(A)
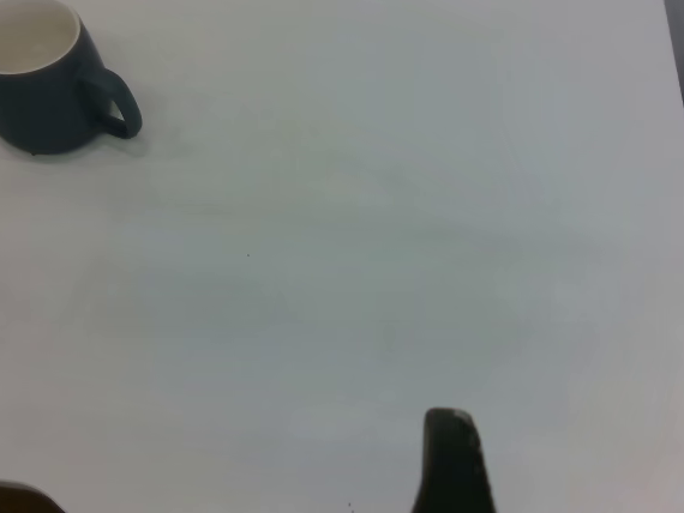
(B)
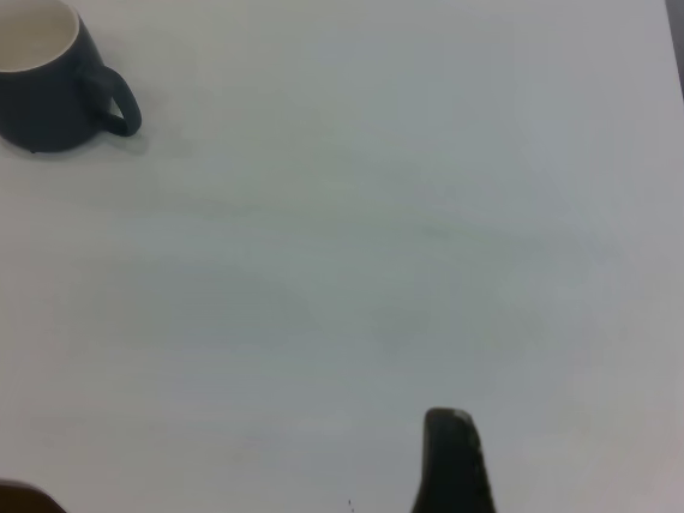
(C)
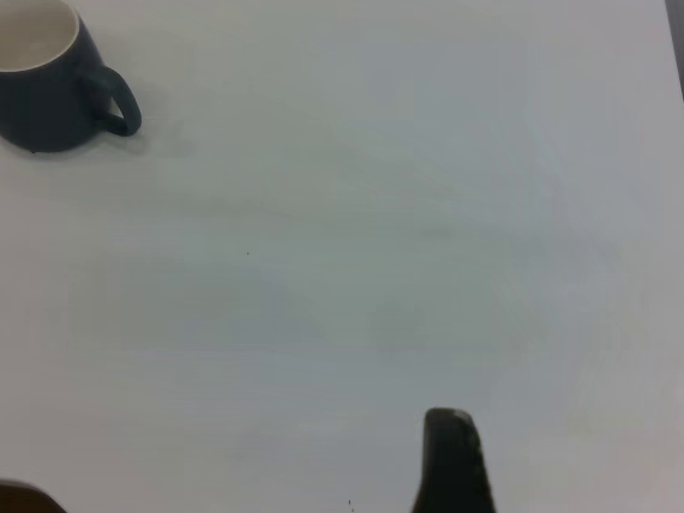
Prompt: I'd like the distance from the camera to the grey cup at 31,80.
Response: 490 millimeters

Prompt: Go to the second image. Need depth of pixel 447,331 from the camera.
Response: 507 millimeters

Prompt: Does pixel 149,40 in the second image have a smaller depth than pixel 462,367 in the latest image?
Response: no

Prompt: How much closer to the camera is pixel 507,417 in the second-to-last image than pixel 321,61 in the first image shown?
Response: 147 millimeters

